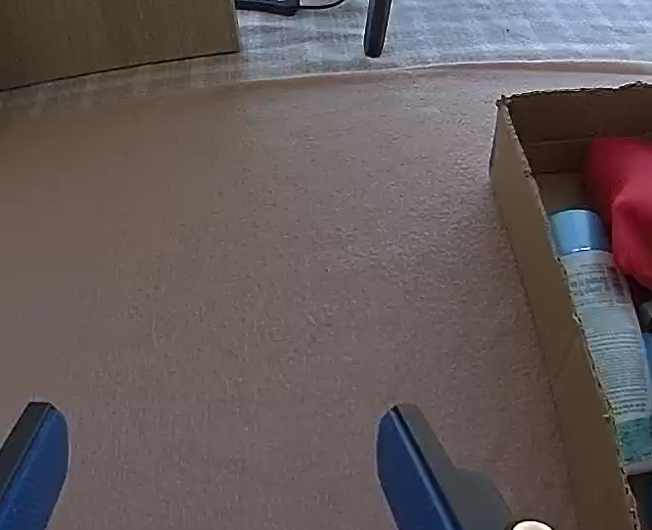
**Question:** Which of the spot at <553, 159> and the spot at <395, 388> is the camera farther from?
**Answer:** the spot at <553, 159>

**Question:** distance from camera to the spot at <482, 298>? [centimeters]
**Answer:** 32.9 centimetres

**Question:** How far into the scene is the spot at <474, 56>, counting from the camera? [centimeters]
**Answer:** 46.3 centimetres

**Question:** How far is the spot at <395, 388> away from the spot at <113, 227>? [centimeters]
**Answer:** 20.7 centimetres

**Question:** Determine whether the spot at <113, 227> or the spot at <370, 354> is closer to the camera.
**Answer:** the spot at <370, 354>

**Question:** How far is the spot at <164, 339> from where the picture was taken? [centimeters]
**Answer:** 32.4 centimetres

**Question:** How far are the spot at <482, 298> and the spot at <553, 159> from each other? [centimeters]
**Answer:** 11.0 centimetres

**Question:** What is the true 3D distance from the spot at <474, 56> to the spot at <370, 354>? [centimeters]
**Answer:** 27.8 centimetres

